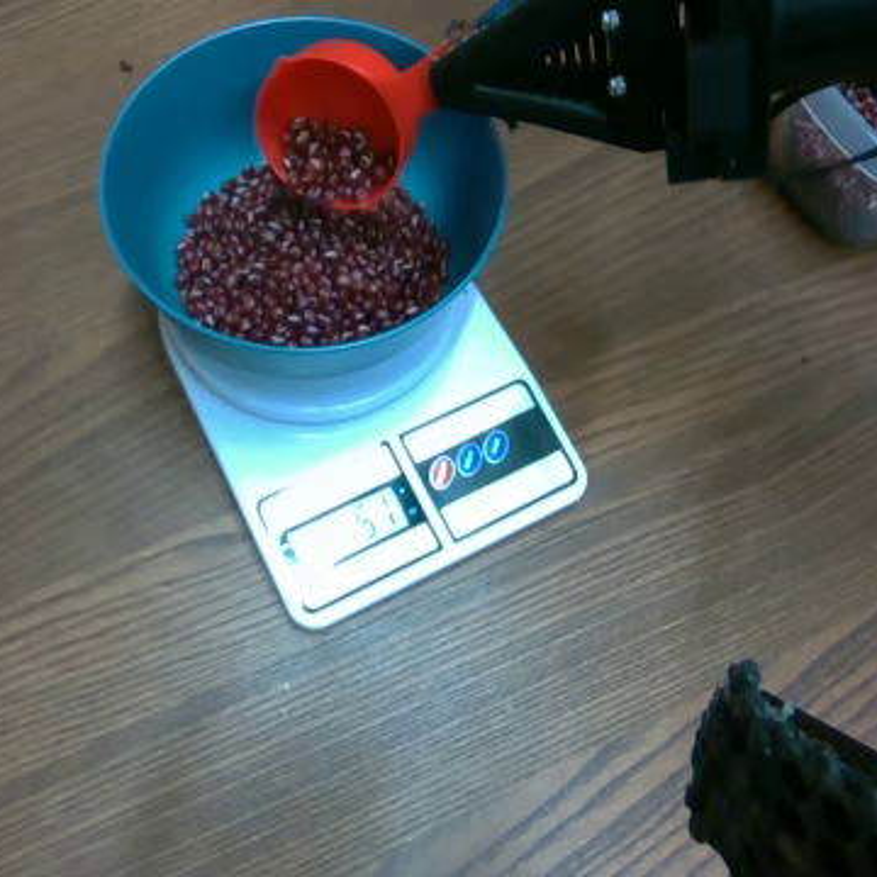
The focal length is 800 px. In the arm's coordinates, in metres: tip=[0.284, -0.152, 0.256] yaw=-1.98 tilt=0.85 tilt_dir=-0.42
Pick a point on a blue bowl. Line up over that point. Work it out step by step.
Blue bowl: at (179, 144)
Spot straight below the gripper: (321, 759)
Offset right in the picture ≈ -0.071 m
Offset up in the picture ≈ 0.262 m
Picture right, in the arm's axes = (cos(yaw), sin(yaw)) = (cos(-1.98), sin(-1.98)) = (-0.398, -0.917)
Picture up, in the arm's axes = (-sin(yaw), cos(yaw)) = (0.917, -0.398)
Move = offset right × picture right + offset up × picture up = -0.071 × (-0.398, -0.917) + 0.262 × (0.917, -0.398) = (0.269, -0.039) m
New position = tip + move = (0.284, -0.152) + (0.269, -0.039) = (0.553, -0.191) m
Length of the move = √(0.269² + (-0.039)²) = 0.272 m
Lined up already (within 0.02 m)? 0.272 ≥ 0.02, so no
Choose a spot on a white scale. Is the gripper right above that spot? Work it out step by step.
White scale: at (395, 464)
Spot straight below the gripper: (321, 759)
Offset right in the picture ≈ 0.031 m
Offset up in the picture ≈ 0.127 m
Picture right, in the arm's axes = (cos(yaw), sin(yaw)) = (cos(-1.98), sin(-1.98)) = (-0.398, -0.917)
Picture up, in the arm's axes = (-sin(yaw), cos(yaw)) = (0.917, -0.398)
Move = offset right × picture right + offset up × picture up = 0.031 × (-0.398, -0.917) + 0.127 × (0.917, -0.398) = (0.104, -0.079) m
New position = tip + move = (0.284, -0.152) + (0.104, -0.079) = (0.388, -0.231) m
Length of the move = √(0.104² + (-0.079)²) = 0.131 m
Lined up (within 0.02 m)? 0.131 ≥ 0.02, so no
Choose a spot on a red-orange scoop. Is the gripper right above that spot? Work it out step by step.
Red-orange scoop: at (337, 84)
Spot straight below the gripper: (321, 759)
Offset right in the picture ≈ 0.002 m
Offset up in the picture ≈ 0.235 m
Picture right, in the arm's axes = (cos(yaw), sin(yaw)) = (cos(-1.98), sin(-1.98)) = (-0.398, -0.917)
Picture up, in the arm's axes = (-sin(yaw), cos(yaw)) = (0.917, -0.398)
Move = offset right × picture right + offset up × picture up = 0.002 × (-0.398, -0.917) + 0.235 × (0.917, -0.398) = (0.215, -0.095) m
New position = tip + move = (0.284, -0.152) + (0.215, -0.095) = (0.499, -0.247) m
Length of the move = √(0.215² + (-0.095)²) = 0.235 m
Lined up (within 0.02 m)? 0.235 ≥ 0.02, so no
